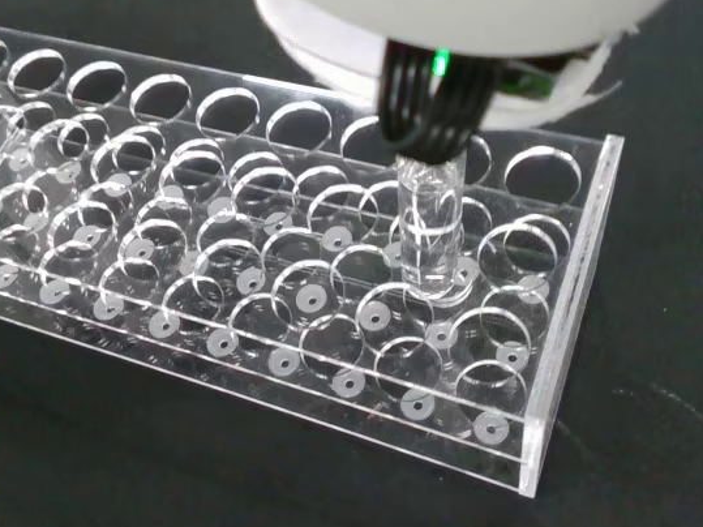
Tell me the distance from the viewpoint to the rack seen at (251, 283). The distance between the lens and the rack seen at (251, 283) is 26.7 centimeters.
Distance of the rack seen at (251, 283) relative to the spot at (106, 78)? The estimated distance from the rack seen at (251, 283) to the spot at (106, 78) is 9.4 centimeters.
What's the distance to the spot at (38, 342) from the camera position? From where the picture was taken, the spot at (38, 342) is about 29.2 centimeters away.
what's the real distance the spot at (4, 339) to the spot at (551, 509) The spot at (4, 339) and the spot at (551, 509) are 19.9 centimeters apart.
